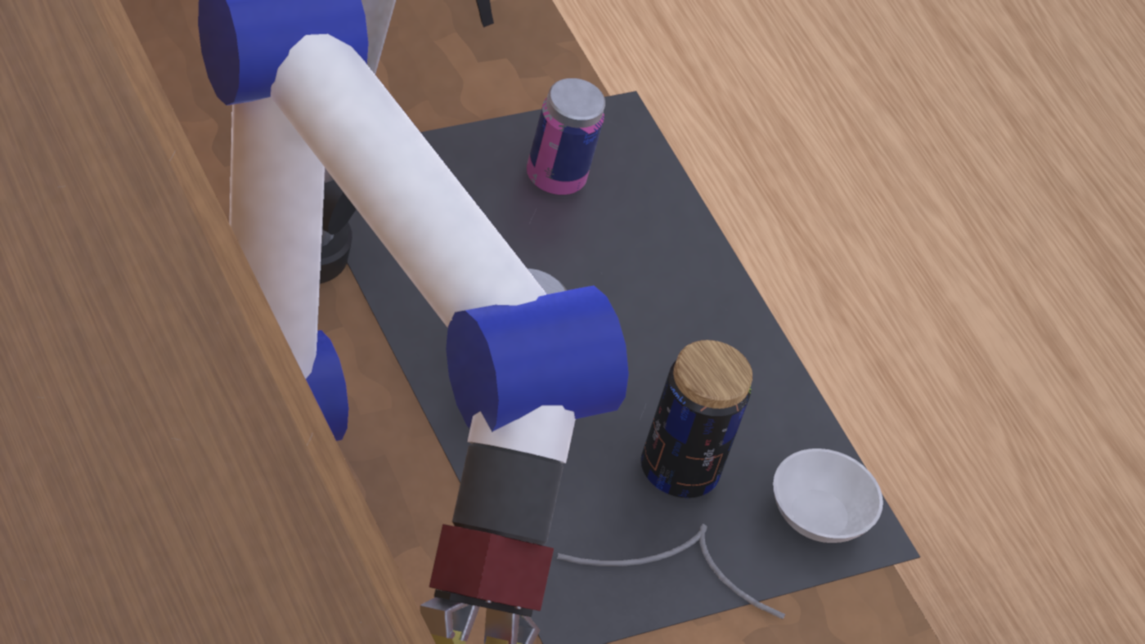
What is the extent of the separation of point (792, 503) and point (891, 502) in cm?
125.3

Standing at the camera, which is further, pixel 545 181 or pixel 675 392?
pixel 545 181

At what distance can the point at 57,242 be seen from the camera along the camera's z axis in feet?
7.960

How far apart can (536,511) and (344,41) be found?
1.327 ft

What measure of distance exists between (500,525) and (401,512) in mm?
442

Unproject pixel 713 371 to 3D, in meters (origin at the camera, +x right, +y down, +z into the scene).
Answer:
(0.123, 0.043, 2.661)

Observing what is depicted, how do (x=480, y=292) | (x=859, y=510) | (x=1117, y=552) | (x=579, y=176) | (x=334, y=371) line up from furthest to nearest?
(x=1117, y=552)
(x=579, y=176)
(x=859, y=510)
(x=334, y=371)
(x=480, y=292)

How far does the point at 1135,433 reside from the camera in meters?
4.159

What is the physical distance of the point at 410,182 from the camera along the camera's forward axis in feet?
7.578

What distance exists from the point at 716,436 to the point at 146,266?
64.7 centimetres

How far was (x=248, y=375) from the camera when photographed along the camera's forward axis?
205.8cm

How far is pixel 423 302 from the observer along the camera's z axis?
2842 mm

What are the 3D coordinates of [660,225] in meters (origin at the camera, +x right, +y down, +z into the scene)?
(0.085, -0.093, 2.966)

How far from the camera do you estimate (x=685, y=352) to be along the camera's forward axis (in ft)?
8.757

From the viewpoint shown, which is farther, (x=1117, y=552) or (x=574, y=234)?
(x=1117, y=552)

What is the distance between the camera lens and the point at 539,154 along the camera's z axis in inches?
115.59

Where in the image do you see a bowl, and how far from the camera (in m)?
(827,495), 2.777 m

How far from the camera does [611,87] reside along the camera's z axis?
4407 mm
